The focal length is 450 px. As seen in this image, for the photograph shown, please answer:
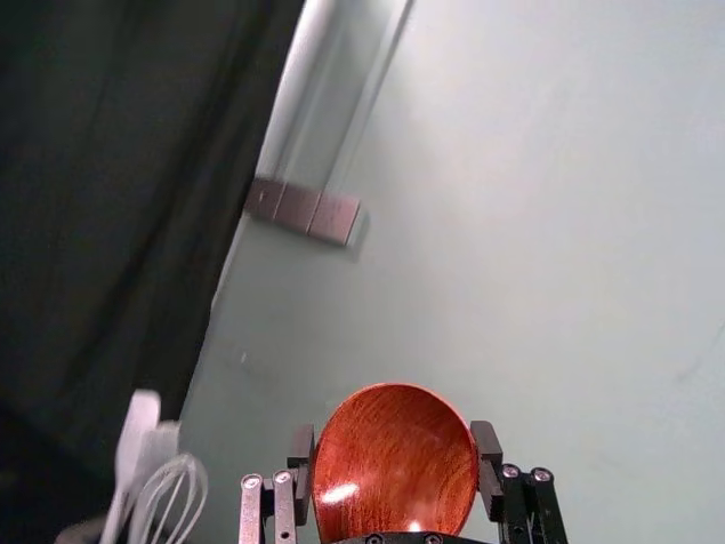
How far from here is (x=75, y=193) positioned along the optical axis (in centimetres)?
76.2

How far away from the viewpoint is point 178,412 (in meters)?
0.962

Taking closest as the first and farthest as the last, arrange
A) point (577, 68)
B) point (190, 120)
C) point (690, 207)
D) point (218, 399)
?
1. point (690, 207)
2. point (577, 68)
3. point (190, 120)
4. point (218, 399)

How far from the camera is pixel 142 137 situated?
81.7cm

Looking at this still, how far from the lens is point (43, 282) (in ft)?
2.522

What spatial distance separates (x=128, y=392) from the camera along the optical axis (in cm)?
92.4

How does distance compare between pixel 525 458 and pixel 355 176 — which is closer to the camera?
pixel 525 458

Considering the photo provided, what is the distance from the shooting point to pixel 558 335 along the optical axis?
0.738 m

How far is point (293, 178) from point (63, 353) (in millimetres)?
560

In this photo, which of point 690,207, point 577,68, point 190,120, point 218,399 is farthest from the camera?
point 218,399

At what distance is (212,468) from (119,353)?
0.303m

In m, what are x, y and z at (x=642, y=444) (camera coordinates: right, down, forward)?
(0.423, 0.260, 0.673)

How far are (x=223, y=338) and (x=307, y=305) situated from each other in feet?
0.704

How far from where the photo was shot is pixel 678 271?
69.2cm

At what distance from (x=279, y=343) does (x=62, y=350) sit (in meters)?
0.399

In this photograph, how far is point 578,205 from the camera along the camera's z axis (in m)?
0.758

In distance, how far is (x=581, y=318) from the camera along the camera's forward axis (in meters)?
0.730

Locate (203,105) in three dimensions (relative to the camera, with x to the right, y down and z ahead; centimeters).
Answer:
(-31.3, -32.8, 88.4)

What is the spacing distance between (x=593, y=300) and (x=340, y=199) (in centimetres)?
48.1

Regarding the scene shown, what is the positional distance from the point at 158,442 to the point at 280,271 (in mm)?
623

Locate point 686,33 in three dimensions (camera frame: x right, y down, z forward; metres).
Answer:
(0.535, -0.393, 0.740)

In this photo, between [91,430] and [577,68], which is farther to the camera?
[91,430]

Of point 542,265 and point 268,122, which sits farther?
point 268,122
